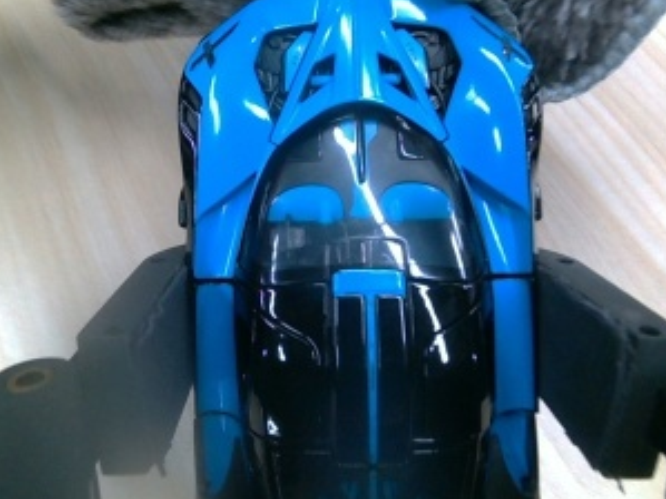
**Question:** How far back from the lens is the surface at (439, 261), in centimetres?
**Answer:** 7.5 cm

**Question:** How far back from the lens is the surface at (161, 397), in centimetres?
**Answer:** 7.0 cm

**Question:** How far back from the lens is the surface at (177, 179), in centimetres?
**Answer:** 16.0 cm

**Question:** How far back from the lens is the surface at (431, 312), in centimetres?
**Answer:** 7.3 cm

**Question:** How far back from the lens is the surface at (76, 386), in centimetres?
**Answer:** 5.9 cm

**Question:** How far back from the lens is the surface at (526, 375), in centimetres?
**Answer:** 7.8 cm

